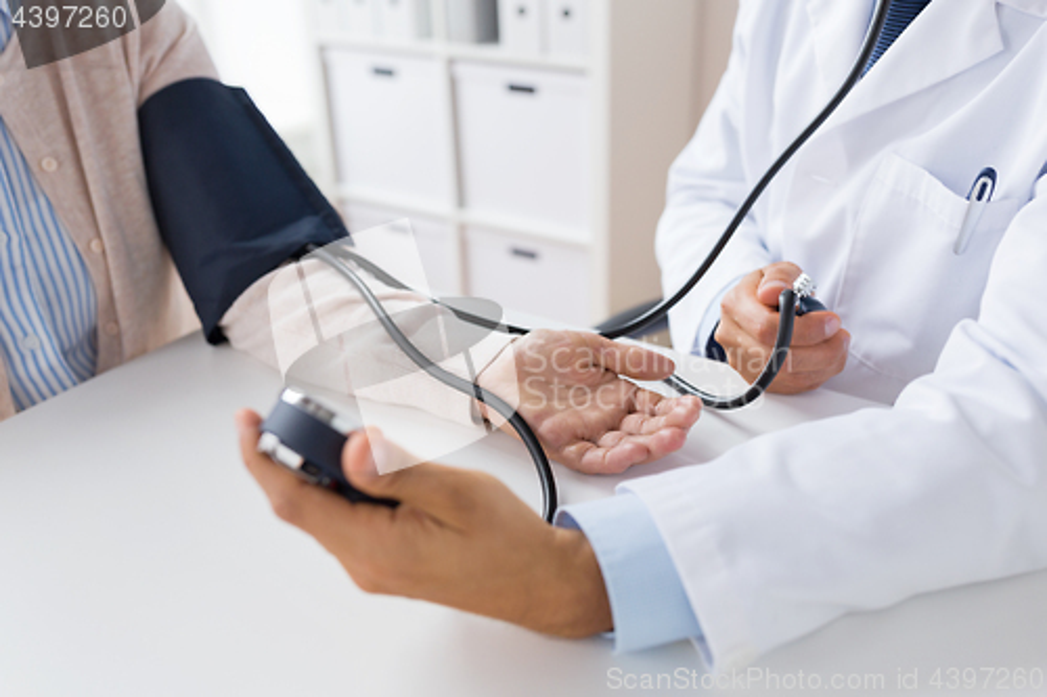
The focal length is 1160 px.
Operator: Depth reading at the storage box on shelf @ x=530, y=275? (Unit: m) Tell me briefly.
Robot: 2.85 metres from the camera.
